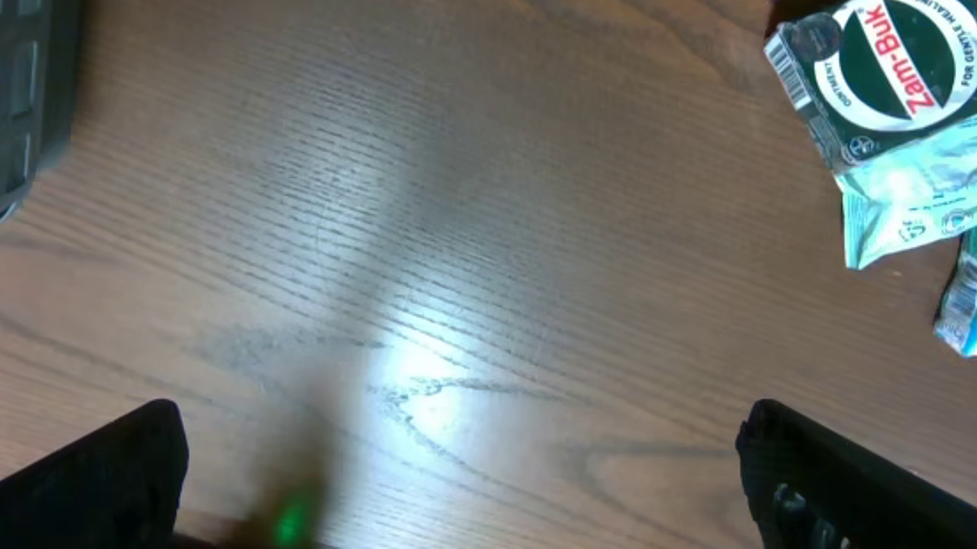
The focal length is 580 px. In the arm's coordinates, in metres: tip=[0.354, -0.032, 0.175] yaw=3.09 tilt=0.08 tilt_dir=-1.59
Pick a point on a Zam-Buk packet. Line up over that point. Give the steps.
Zam-Buk packet: pixel (894, 69)
Going straight down, the gripper lands at: (455, 157)
Offset right in the picture ≈ 0.167 m
Offset up in the picture ≈ 0.048 m
Picture right, in the arm's axes = (cos(yaw), sin(yaw)) = (cos(3.09), sin(3.09)) = (-0.999, 0.052)
Picture up, in the arm's axes = (-sin(yaw), cos(yaw)) = (-0.052, -0.999)
Move = offset right × picture right + offset up × picture up = 0.167 × (-0.999, 0.052) + 0.048 × (-0.052, -0.999) = (-0.169, -0.039) m
New position = tip + move = (0.354, -0.032) + (-0.169, -0.039) = (0.185, -0.071) m
Distance to move = √((-0.169)² + (-0.039)²) = 0.173 m
Lined up to begin with (within 0.02 m)? 0.173 ≥ 0.02, so no
